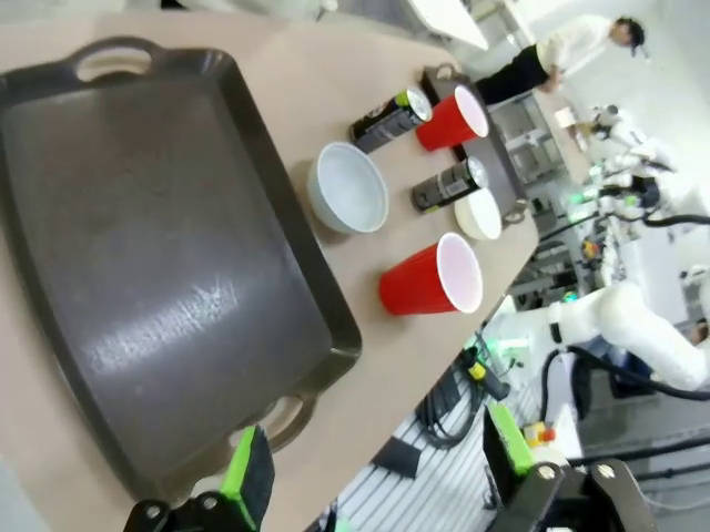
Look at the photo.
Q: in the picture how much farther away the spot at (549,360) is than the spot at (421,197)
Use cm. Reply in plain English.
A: The spot at (549,360) is more remote from the camera than the spot at (421,197) by 37.4 centimeters.
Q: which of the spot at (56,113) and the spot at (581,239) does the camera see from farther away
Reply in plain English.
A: Seen from the camera, of the spot at (56,113) and the spot at (581,239) the further one is the spot at (581,239).
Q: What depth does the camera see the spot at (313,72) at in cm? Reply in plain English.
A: The spot at (313,72) is at a depth of 56.6 centimeters.
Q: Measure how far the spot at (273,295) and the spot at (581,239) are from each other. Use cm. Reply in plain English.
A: The vector from the spot at (273,295) to the spot at (581,239) has a length of 253.3 centimeters.
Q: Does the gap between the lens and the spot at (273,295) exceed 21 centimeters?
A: yes
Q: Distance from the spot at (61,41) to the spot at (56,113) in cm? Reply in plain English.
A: The real-world distance between the spot at (56,113) and the spot at (61,41) is approximately 8.6 centimeters.
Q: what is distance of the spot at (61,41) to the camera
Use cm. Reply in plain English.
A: The spot at (61,41) appears at a camera distance of 27.0 centimeters.
